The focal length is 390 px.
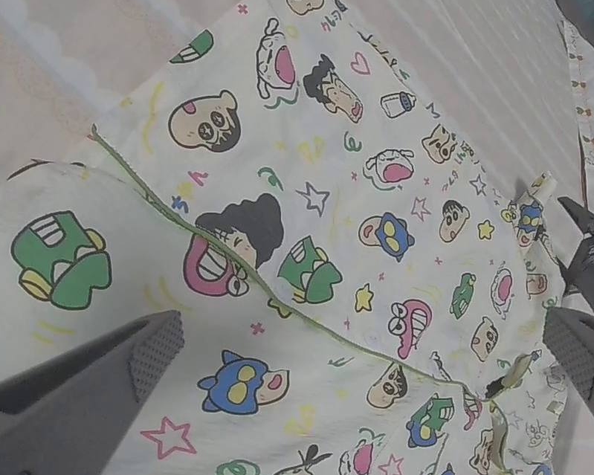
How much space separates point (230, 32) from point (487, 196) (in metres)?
0.332

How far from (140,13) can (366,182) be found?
0.682 feet

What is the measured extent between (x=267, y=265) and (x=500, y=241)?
0.998ft

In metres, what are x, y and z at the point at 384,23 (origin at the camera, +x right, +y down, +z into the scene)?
(0.089, -0.222, 0.353)

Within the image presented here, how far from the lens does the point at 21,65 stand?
172mm

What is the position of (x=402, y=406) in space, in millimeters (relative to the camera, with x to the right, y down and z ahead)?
(78, 136, 295)

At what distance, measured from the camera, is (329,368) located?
263mm

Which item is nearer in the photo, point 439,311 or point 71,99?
point 71,99

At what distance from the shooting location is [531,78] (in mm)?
620

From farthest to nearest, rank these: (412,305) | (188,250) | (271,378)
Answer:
(412,305) > (271,378) > (188,250)

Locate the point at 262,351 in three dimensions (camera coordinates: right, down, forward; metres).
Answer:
(-0.021, 0.068, 0.236)

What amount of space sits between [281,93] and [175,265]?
138 millimetres

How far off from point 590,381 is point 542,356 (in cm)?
44.5

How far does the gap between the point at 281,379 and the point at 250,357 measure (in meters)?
0.026

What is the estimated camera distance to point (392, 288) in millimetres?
311

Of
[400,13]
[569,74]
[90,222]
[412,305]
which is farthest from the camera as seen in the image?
[569,74]

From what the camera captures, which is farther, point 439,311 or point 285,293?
point 439,311

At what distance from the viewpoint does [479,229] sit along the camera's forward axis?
1.294 ft

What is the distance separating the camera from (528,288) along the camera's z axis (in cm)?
44.0

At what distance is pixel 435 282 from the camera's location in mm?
342

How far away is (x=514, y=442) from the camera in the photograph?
384 millimetres

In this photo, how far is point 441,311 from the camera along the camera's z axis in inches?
13.49
